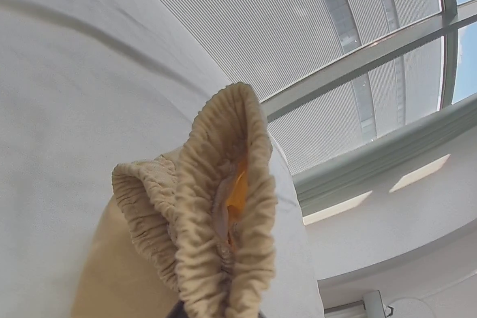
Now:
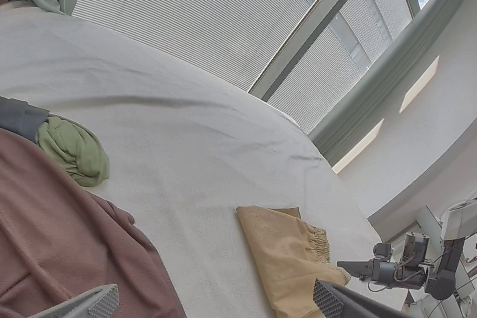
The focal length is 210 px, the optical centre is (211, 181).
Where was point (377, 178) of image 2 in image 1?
[342, 245]
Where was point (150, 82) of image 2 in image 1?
[138, 33]
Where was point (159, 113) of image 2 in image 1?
[120, 63]
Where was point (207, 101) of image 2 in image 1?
[196, 86]
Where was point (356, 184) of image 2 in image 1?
[319, 244]
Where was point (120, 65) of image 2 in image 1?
[116, 2]
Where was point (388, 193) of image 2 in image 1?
[347, 265]
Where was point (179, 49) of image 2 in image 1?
[199, 30]
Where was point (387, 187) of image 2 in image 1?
[348, 258]
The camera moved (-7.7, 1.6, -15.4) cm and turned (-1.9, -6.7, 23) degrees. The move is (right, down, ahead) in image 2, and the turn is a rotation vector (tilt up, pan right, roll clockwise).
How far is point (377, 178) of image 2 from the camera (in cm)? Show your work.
In image 1: (342, 245)
Lens distortion: too large to triangulate
Depth by eye ~ 174.0 cm
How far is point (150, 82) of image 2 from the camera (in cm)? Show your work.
In image 1: (138, 33)
Lens distortion: too large to triangulate
Depth by eye ~ 62.2 cm
